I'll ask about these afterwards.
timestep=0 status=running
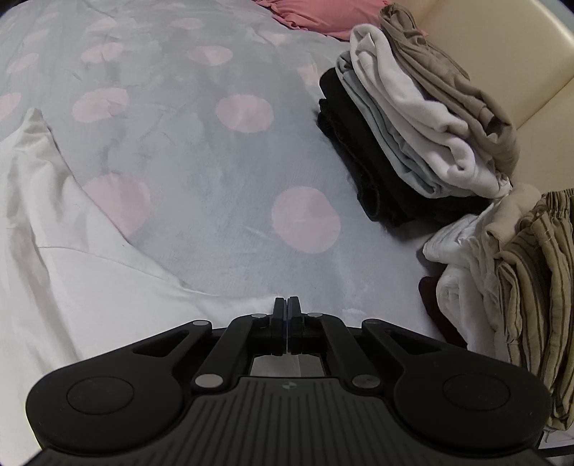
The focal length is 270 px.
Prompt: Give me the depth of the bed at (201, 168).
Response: 8.5 inches

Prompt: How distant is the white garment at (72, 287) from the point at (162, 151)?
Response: 5.4 inches

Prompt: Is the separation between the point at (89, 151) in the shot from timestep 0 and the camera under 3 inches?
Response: Nope

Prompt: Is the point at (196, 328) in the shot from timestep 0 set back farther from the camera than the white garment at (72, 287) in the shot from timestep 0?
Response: Nope

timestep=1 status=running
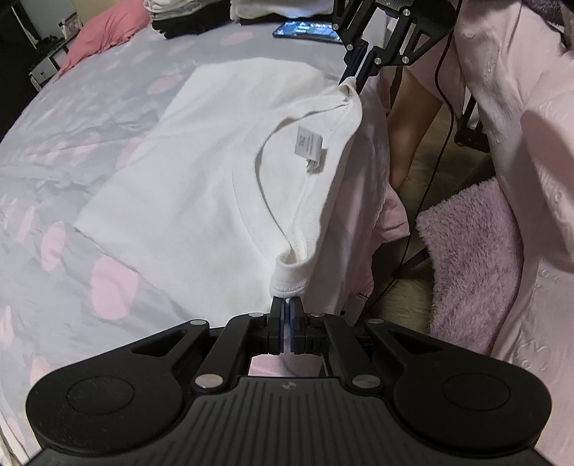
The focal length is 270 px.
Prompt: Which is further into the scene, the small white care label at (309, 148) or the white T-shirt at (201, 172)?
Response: The white T-shirt

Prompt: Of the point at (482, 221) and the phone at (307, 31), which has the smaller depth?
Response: The point at (482, 221)

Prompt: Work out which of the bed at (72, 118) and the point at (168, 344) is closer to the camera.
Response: The point at (168, 344)

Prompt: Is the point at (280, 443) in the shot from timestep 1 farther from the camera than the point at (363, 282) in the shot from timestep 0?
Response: Nope

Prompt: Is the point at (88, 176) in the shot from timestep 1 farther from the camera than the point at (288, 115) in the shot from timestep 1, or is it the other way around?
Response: The point at (88, 176) in the shot from timestep 1

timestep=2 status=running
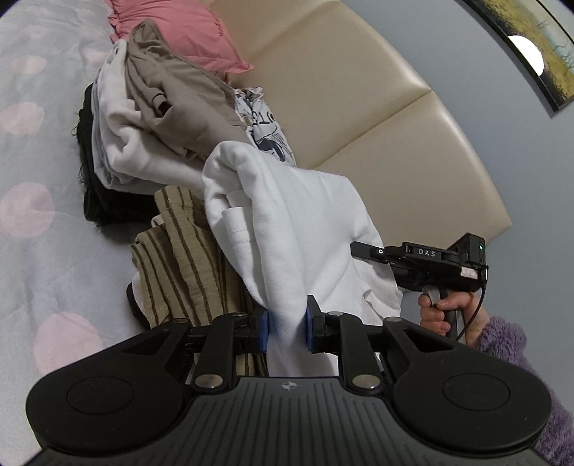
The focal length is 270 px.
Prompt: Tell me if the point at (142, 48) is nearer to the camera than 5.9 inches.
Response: Nope

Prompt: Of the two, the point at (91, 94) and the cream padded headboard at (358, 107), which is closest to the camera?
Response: The point at (91, 94)

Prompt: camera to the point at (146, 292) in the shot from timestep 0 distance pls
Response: 6.3 inches

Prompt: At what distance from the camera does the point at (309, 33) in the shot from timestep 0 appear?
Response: 17.8 inches

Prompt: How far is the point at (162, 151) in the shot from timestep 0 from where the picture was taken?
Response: 8.2 inches

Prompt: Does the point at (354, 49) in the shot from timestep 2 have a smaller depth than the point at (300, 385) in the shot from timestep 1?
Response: Nope

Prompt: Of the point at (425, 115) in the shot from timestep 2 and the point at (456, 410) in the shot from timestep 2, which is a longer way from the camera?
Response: The point at (425, 115) in the shot from timestep 2

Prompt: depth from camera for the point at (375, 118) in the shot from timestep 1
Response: 11.1 inches

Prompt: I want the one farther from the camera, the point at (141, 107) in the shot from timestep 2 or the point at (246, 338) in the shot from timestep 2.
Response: The point at (141, 107) in the shot from timestep 2

